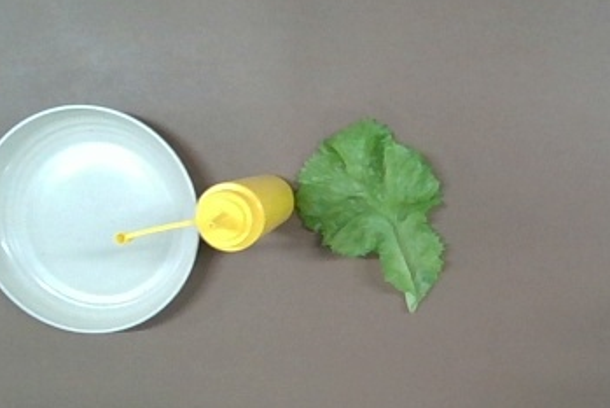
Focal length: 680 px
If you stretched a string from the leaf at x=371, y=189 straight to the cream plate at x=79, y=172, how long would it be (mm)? Around 260 mm, point to point.
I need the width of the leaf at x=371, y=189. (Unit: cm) roughly 14.1 cm
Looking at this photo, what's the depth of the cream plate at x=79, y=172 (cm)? Maybe 59.6 cm.
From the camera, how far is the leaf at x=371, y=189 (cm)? Roughly 58.9 cm.
